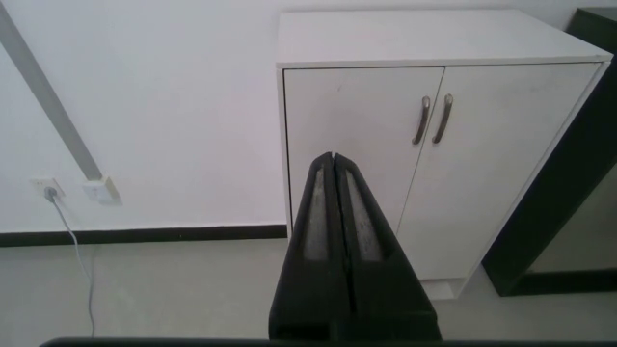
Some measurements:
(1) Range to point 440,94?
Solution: 49.6cm
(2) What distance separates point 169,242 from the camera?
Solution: 111.5cm
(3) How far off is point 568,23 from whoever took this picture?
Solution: 71.0cm
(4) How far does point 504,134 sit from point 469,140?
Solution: 6.1cm
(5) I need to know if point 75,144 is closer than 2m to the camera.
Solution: Yes
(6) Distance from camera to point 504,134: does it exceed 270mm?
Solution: Yes
